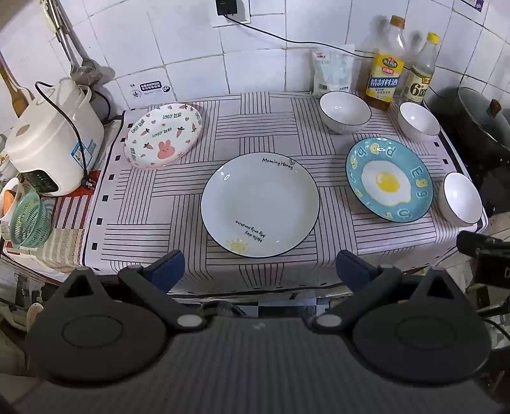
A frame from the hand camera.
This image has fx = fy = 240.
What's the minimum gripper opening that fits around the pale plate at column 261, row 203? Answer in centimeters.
20.8 centimetres
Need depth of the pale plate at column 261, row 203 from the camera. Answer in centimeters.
44.2 centimetres
